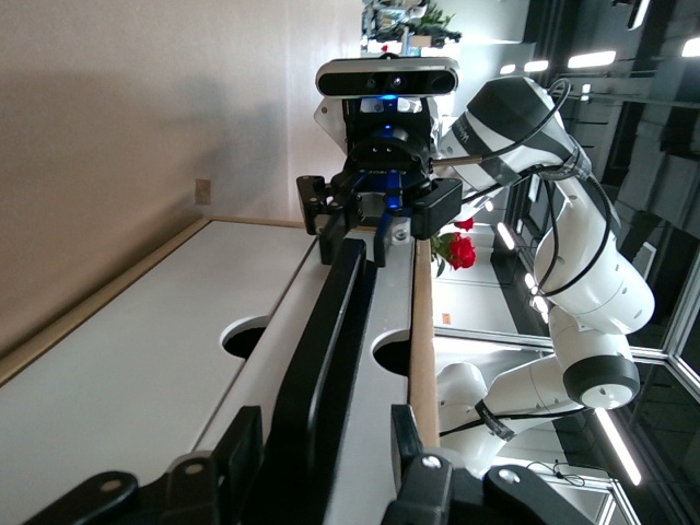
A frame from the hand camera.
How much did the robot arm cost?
Can't tell from the photo.
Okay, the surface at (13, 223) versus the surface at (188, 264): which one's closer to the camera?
The surface at (13, 223)
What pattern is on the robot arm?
The arm is white with dark grey sections.
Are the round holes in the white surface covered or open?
The round holes are open.
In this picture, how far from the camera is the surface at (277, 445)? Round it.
15 cm
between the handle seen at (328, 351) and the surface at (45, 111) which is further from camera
The surface at (45, 111)
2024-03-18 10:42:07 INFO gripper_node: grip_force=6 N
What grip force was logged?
6 N
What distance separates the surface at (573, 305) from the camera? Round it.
55 cm
